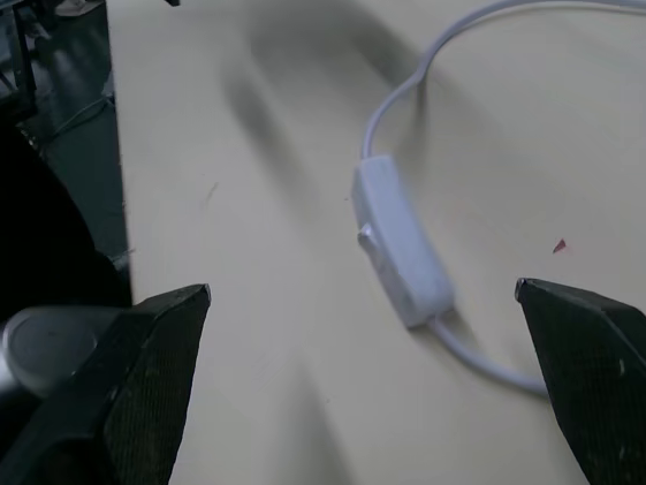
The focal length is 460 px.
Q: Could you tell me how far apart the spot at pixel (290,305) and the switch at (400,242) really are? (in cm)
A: 5.0
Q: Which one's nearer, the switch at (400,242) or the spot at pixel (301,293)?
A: switch at (400,242)
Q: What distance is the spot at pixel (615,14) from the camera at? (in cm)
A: 24.6
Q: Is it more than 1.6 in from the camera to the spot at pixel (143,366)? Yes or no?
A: yes
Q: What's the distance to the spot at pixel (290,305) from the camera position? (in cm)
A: 17.6
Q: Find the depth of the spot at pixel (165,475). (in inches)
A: 2.9
